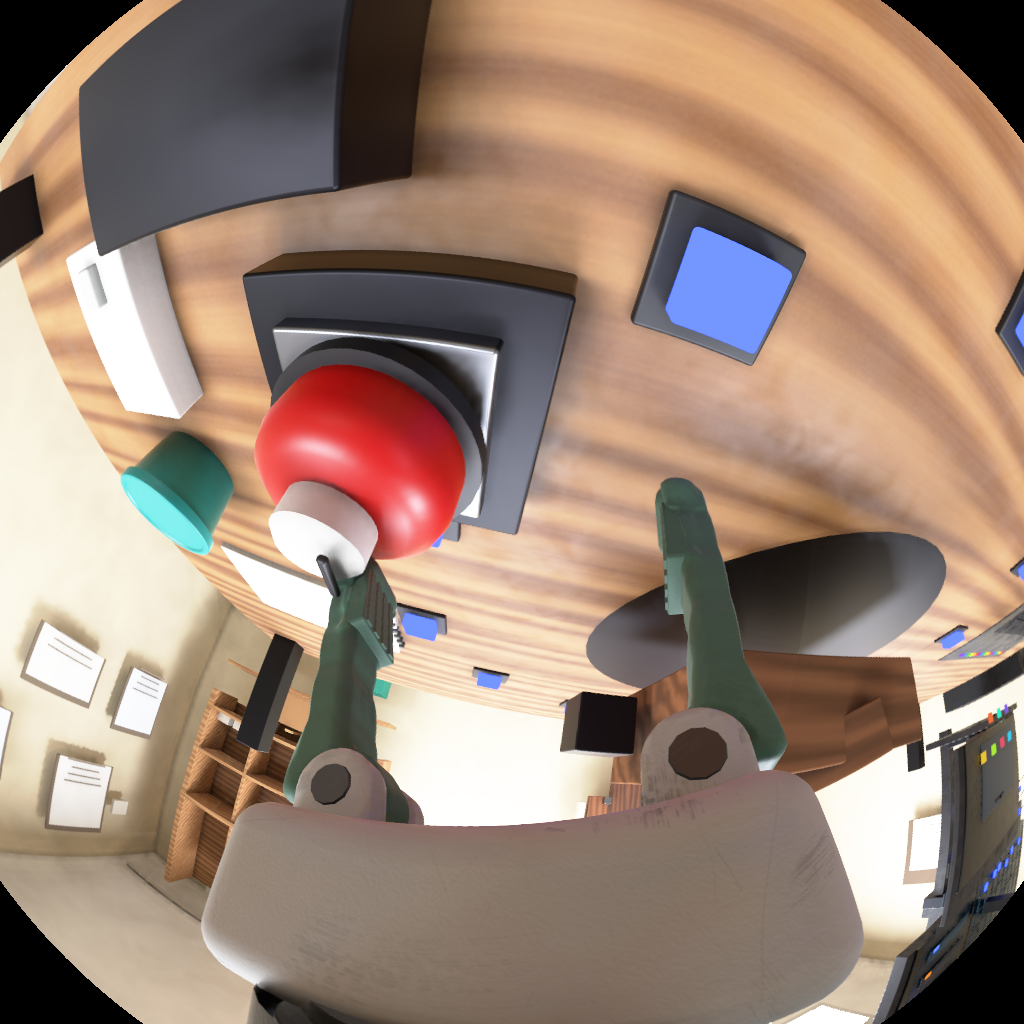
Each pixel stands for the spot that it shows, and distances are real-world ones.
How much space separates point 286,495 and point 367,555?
0.106 feet

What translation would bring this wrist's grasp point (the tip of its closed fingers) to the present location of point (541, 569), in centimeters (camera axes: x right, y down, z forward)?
(2.0, 2.9, 14.3)

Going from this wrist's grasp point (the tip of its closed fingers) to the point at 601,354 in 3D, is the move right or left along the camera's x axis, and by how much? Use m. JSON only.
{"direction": "right", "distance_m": 0.035}

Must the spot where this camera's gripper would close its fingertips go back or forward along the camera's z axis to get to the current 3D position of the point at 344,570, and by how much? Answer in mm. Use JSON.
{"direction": "back", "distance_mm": 25}

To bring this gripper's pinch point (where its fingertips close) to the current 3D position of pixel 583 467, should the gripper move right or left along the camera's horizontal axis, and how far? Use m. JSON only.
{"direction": "right", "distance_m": 0.036}

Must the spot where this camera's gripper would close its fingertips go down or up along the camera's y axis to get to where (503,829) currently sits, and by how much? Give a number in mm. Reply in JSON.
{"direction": "down", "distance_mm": 26}

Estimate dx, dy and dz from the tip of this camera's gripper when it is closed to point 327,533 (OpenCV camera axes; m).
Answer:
(-0.054, -0.007, -0.035)

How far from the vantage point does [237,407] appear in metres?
0.20

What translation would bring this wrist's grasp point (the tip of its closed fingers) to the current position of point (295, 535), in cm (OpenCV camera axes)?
(-6.5, -0.6, -3.6)

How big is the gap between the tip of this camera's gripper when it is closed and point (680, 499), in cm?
5.9

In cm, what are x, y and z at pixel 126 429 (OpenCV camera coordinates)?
(-38.9, -8.3, 23.5)

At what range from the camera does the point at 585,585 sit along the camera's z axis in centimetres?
28.7

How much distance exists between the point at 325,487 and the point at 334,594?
1.40 inches

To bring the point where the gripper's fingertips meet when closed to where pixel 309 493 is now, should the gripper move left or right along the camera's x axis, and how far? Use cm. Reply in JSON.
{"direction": "left", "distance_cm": 6.1}

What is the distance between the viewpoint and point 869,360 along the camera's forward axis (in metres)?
0.11

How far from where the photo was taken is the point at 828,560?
21.1 centimetres

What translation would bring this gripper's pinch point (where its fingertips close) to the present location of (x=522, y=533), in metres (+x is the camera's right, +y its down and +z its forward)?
(0.006, 0.001, 0.112)

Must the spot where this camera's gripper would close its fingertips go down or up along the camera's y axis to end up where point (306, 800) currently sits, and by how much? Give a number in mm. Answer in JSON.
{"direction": "down", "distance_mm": 40}

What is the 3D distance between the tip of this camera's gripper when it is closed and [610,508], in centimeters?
9.8

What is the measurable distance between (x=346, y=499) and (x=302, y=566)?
0.106 ft
